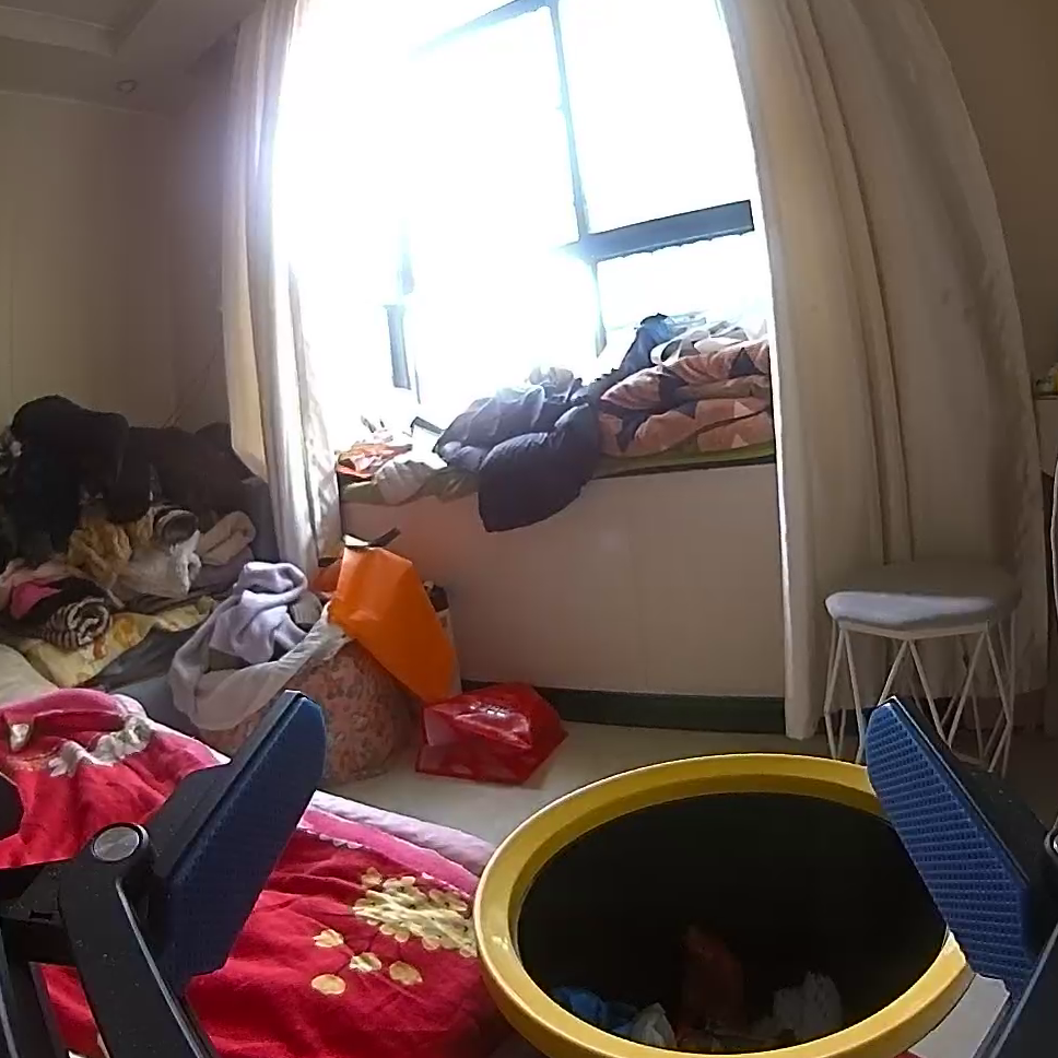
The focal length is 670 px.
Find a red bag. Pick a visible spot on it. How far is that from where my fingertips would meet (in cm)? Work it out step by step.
Where the fingertips would meet: at (602, 702), depth ≈ 12.9 cm
Red bag: at (485, 729), depth ≈ 151.8 cm
Forward = object depth − fingertip depth = 151.8 − 12.9 = 138.9 cm
Right of the fingertips ≈ -26.3 cm
Down from the fingertips ≈ 46.3 cm
Distance = √(forward² + right² + down²) = √(138.9² + (-26.3)² + 46.3²) = 148.8 cm
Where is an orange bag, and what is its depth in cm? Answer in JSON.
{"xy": [394, 620], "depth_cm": 159.6}
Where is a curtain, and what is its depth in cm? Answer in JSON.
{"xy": [876, 344], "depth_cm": 118.4}
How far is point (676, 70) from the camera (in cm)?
201.3
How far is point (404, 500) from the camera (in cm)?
187.1
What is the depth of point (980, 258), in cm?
107.3
